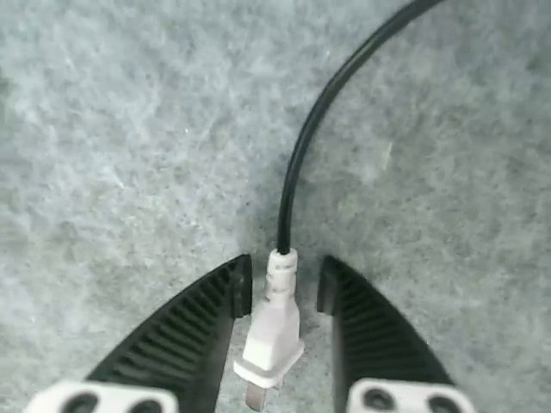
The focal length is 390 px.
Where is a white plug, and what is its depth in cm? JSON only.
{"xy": [274, 348], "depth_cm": 11.5}
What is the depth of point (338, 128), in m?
0.103
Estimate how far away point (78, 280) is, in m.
0.128
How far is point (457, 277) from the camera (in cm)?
12.3
